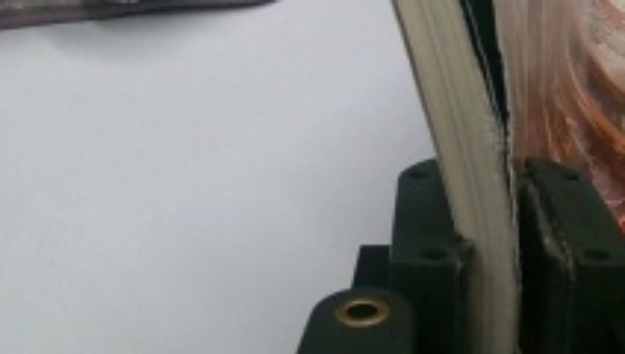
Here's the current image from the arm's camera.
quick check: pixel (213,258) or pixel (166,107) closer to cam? Pixel (213,258).
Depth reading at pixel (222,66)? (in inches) 9.9in.
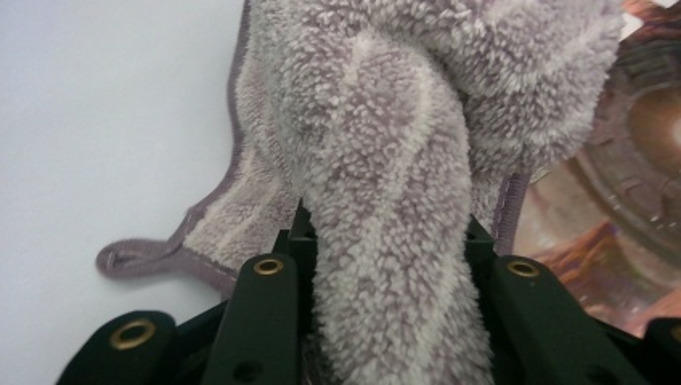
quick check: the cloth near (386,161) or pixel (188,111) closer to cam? The cloth near (386,161).
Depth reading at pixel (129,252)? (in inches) 4.6in.
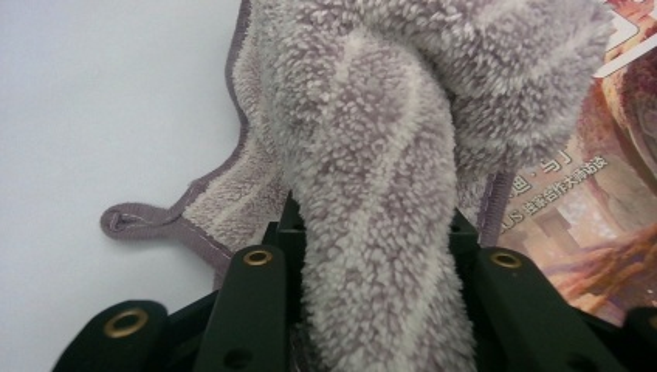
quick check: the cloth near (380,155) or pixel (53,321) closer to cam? The cloth near (380,155).
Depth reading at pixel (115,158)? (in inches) 5.6in.
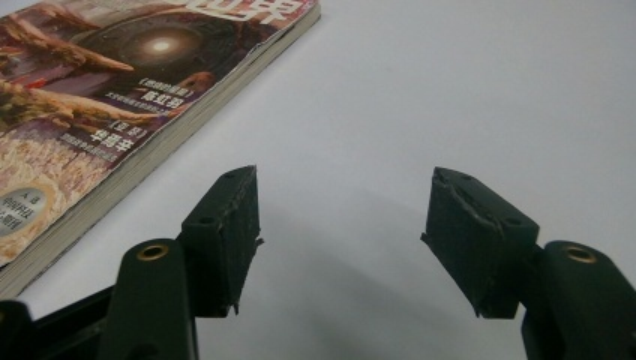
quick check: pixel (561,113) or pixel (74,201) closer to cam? Pixel (74,201).
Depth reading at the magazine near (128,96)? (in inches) 6.6in.
